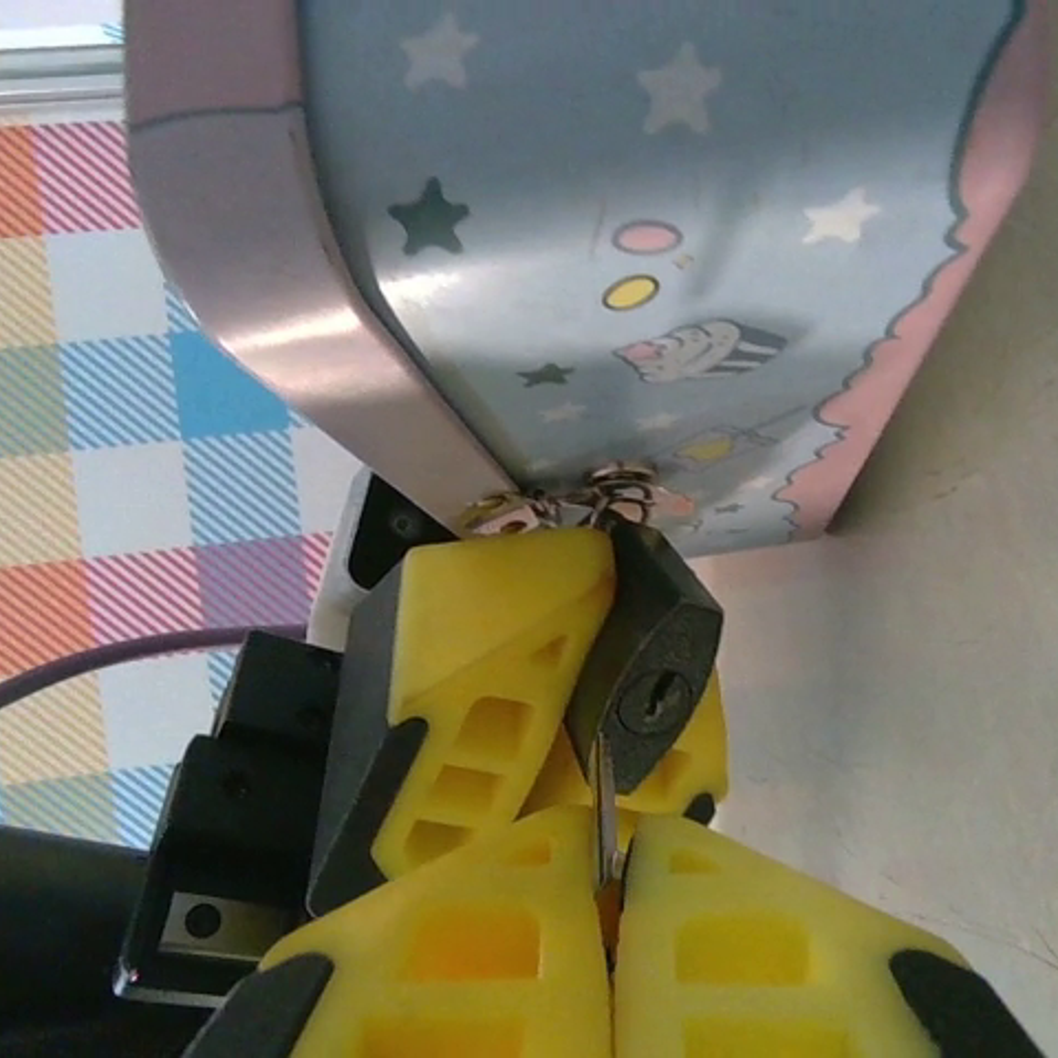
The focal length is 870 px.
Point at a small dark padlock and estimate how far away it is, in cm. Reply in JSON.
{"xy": [646, 651], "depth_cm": 11.8}
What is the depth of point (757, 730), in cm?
31.0
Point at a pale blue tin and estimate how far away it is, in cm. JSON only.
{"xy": [629, 243], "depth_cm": 7.6}
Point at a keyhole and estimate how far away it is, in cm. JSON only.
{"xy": [657, 702], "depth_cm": 12.2}
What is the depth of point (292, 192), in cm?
6.9
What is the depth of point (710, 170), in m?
0.07
